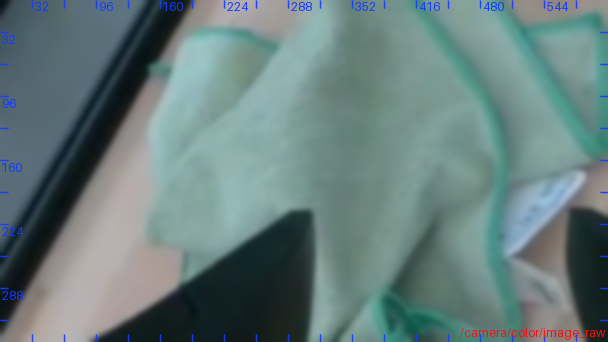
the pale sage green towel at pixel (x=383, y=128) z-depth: 285 millimetres
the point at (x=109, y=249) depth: 391 millimetres
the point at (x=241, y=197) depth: 281 millimetres
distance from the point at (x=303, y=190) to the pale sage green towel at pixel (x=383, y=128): 51 millimetres
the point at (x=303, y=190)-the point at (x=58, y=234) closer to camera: the point at (x=303, y=190)
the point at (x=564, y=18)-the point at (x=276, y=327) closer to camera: the point at (x=276, y=327)
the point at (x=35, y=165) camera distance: 1920 millimetres
